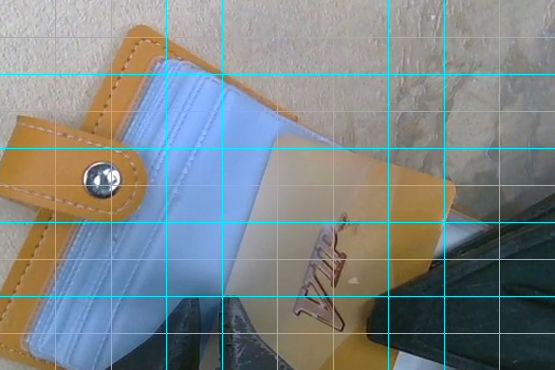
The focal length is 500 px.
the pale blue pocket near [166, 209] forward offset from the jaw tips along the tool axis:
16 mm.
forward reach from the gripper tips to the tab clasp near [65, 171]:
13 mm.
